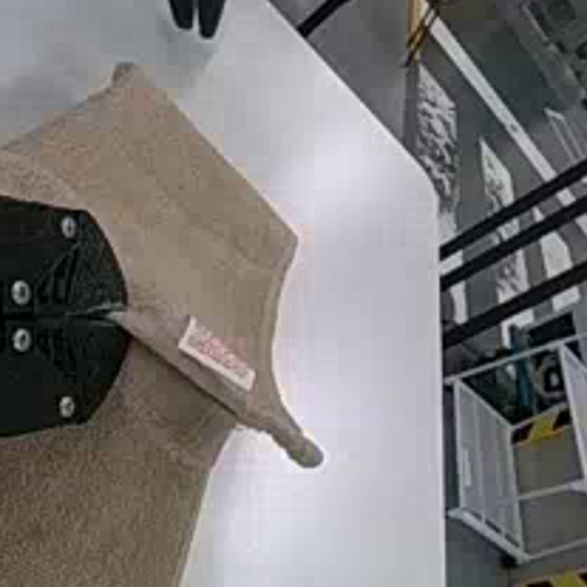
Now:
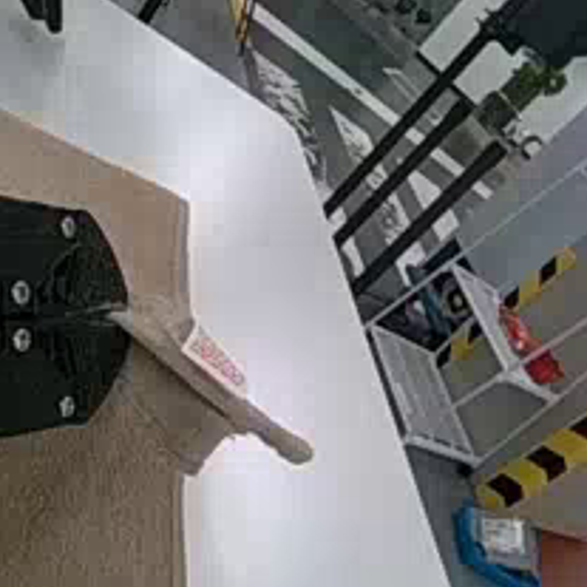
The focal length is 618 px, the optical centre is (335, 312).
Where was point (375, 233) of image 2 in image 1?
[488, 282]
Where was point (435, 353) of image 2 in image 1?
[514, 426]
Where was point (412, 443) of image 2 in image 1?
[460, 518]
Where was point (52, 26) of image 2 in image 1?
[204, 31]
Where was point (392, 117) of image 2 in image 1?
[543, 166]
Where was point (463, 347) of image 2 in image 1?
[545, 431]
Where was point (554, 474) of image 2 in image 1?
out of view
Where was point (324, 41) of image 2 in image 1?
[494, 69]
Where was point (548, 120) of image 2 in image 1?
out of view
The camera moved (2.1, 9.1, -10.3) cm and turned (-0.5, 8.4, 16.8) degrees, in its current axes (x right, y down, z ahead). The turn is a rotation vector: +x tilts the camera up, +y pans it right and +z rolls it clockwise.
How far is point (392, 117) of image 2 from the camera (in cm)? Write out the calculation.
Match in image 1: (543, 166)
Lens distortion: small
Without the rotation = (543, 166) rotated by (0.5, -8.4, -16.8) degrees = (398, 126)
Shift in y = 126 - 117 = 9 px, too small to triangulate
Depth ≈ 619.9 cm
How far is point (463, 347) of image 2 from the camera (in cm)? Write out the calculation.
Match in image 1: (545, 431)
Lens distortion: small
Without the rotation = (545, 431) rotated by (0.5, -8.4, -16.8) degrees = (472, 371)
Shift in y = 371 - 347 = 24 px
Pixels from centre = 371 - 312 = 59 px
Depth = (focal length · move down - pixels from centre · move ahead) / shift = (618 · 9.1 - 59 · (-10.3)) / 24 = (5623.8 - (-607.7)) / 24 = 6231.5 / 24 = 259.6 cm
